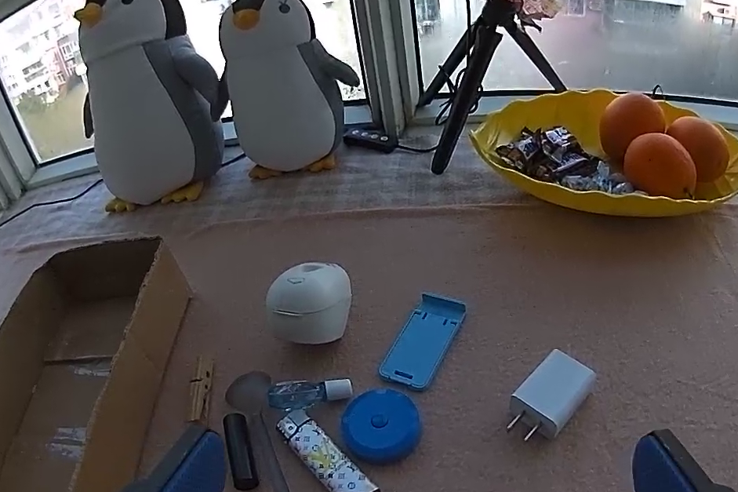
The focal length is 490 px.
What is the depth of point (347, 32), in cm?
52.6
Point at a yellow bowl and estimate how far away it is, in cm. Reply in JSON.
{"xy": [576, 108], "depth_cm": 50.7}
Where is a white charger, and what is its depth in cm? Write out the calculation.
Position in the image: (550, 395)
Endpoints: (523, 381), (571, 417)
Apparent span = sqrt((571 - 523)^2 + (417 - 381)^2) = 60 px
True span ≈ 3.7 cm
Distance = focal length * true span / apparent span = 490 * 3.7 / 60 = 30.2 cm
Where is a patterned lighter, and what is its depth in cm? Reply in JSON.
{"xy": [314, 449], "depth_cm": 28.4}
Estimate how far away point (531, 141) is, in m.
0.472
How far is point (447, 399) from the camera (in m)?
0.314
